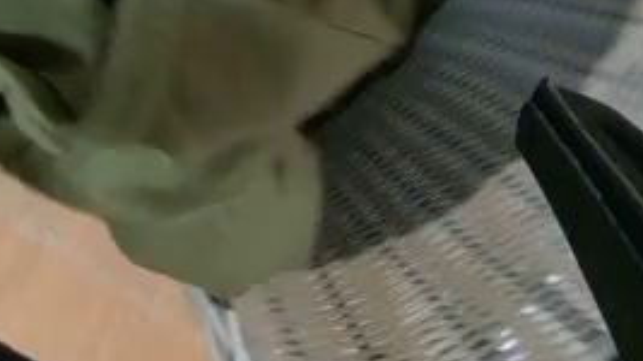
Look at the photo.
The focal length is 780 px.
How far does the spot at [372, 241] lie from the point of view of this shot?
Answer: Roughly 45.4 centimeters.
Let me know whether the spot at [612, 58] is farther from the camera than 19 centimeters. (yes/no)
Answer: Yes.
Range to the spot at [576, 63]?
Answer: Roughly 46.8 centimeters.
